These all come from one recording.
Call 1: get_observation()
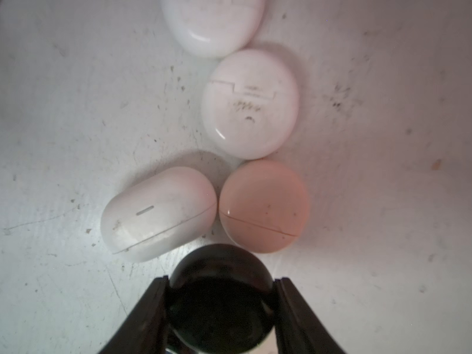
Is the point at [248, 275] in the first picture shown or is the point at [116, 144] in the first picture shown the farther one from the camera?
The point at [116, 144] in the first picture shown.

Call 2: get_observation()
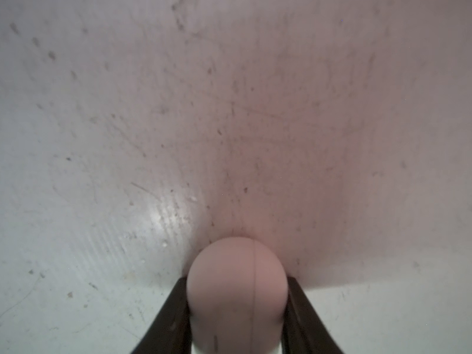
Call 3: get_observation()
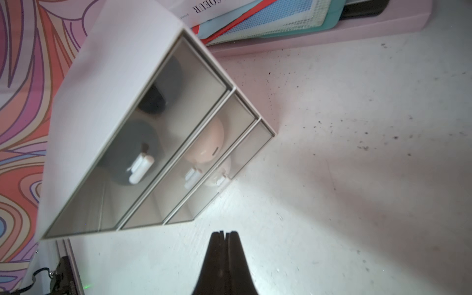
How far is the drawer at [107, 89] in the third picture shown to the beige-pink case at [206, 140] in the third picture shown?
0.074 meters.

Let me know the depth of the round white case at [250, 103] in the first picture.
0.094 meters.

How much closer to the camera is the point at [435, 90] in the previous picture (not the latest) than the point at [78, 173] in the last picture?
0.038 meters.

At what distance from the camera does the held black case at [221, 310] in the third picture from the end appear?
0.075 meters.

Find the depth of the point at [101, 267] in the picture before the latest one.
0.097 meters.

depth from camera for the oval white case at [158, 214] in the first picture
0.100 meters.

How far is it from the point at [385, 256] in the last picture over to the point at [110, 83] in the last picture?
0.223 meters.

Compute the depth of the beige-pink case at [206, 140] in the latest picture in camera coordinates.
0.138 meters.

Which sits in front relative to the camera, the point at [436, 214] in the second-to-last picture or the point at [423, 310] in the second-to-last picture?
The point at [436, 214] in the second-to-last picture.

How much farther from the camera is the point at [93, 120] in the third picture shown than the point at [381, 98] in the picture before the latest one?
0.042 meters.

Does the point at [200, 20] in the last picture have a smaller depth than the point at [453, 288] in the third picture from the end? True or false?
False.

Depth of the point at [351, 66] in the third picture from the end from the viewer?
0.113 meters.

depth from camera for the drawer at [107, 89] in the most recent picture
0.106 meters.

